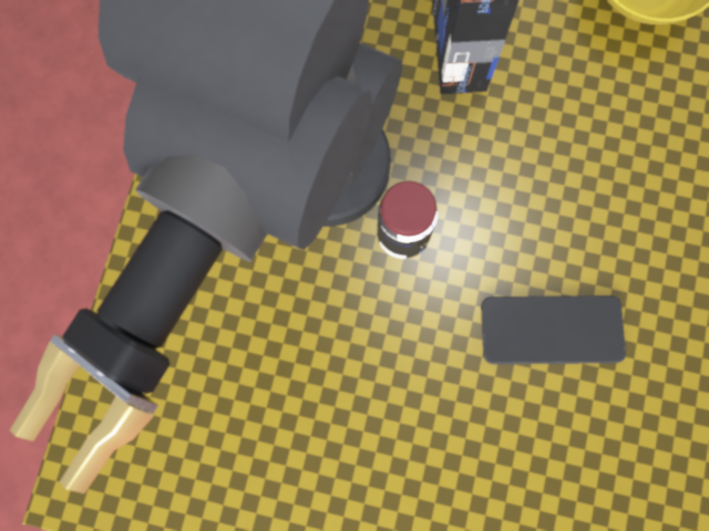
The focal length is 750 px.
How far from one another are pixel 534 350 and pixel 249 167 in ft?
1.564

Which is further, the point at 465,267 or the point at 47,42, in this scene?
the point at 47,42

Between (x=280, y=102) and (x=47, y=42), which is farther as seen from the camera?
(x=47, y=42)

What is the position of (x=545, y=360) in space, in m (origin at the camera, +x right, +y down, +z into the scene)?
(0.205, 0.101, 0.804)

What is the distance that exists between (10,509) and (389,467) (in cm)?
117.8

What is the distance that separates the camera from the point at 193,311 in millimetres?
828

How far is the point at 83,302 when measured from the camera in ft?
5.634

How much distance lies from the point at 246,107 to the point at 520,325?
490mm

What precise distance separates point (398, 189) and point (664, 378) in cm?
35.4

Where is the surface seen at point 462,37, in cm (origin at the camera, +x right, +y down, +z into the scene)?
(10.9, -23.1, 75.9)

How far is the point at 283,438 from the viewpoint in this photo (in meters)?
0.796

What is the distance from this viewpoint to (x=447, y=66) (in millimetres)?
818

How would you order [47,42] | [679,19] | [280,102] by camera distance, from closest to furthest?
[280,102] → [679,19] → [47,42]

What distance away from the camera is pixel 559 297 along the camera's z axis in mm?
819

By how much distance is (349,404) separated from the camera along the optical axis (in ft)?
2.637

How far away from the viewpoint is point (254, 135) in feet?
1.400

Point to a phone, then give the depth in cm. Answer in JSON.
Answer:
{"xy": [553, 330], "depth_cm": 81.1}

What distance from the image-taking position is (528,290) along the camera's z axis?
830 mm

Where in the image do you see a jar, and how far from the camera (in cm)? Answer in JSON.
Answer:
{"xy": [407, 219], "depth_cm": 74.7}
